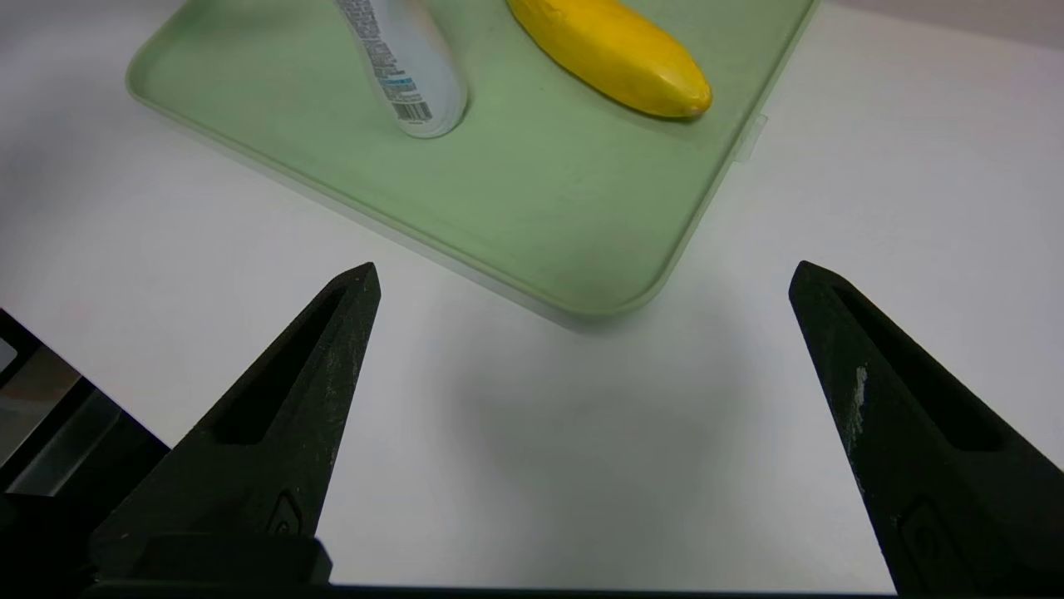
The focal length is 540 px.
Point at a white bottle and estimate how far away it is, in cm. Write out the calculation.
Location: (419, 84)
Edges: (370, 76), (445, 41)
Apparent size = sqrt((445 - 370)^2 + (76 - 41)^2) = 83 px
Real size: about 4.0 cm
Distance = focal length * real size / apparent size = 540 * 4.0 / 83 = 26.0 cm
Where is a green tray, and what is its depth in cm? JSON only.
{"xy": [555, 194], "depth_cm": 26.7}
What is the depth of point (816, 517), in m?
0.196
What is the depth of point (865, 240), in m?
0.233
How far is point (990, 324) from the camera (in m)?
0.211
